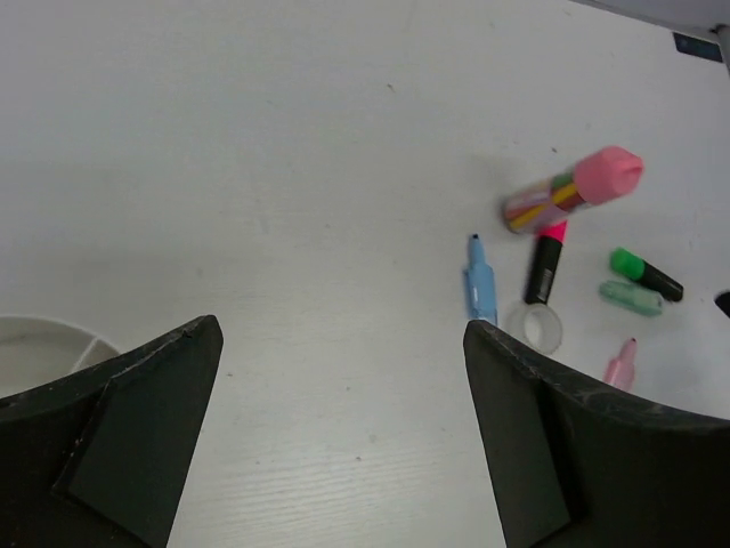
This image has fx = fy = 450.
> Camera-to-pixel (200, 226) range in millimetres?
350 millimeters
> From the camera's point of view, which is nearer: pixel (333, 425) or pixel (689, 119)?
pixel (333, 425)
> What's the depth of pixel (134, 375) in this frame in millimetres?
95 millimeters
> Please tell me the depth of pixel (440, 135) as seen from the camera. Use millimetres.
453 millimeters
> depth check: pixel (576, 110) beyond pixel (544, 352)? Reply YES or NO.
YES
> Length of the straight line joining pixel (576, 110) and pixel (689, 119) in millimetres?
215 millimeters
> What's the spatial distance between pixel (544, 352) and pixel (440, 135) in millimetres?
237 millimeters
